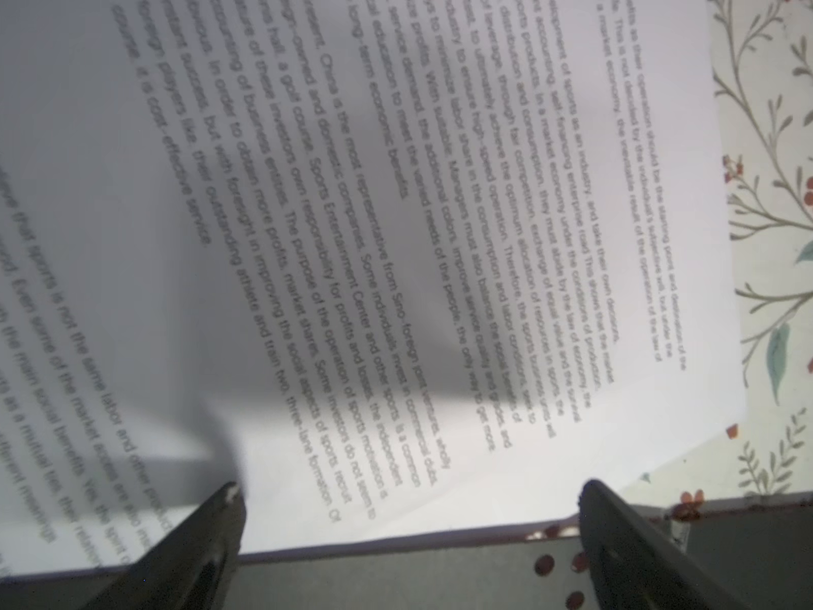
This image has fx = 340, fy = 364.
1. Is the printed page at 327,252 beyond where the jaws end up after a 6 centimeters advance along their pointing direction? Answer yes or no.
No.
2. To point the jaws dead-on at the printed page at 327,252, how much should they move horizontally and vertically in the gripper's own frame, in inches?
Shift 0.9 inches to the left and 2.2 inches up.
